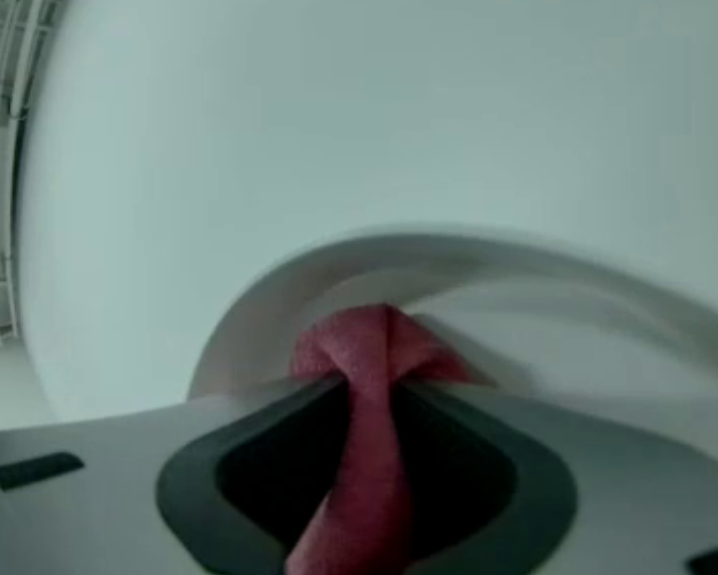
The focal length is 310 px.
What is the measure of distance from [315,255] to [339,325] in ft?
0.095

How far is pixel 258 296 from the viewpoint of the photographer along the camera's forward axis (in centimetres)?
14.1

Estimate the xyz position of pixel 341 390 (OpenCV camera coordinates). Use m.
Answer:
(-0.006, 0.036, 0.106)

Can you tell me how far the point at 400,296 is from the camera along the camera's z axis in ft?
0.450

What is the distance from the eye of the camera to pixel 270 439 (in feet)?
0.250

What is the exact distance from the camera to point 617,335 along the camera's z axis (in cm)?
9.3

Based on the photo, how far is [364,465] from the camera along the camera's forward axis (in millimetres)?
104

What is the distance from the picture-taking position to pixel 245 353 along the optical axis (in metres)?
0.170

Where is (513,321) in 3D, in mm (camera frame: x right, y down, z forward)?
(60, 15, 114)

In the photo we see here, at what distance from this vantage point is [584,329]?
100 mm

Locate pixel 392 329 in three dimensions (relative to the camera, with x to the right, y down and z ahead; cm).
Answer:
(1.3, 1.6, 11.8)

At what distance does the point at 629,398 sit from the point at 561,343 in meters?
0.035

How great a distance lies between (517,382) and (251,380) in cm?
14.3

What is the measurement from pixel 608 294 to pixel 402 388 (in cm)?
8.1

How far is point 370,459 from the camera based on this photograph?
0.105 meters

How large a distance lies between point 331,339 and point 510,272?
7.4cm

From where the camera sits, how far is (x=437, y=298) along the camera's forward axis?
0.426 ft

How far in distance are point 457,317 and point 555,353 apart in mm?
41
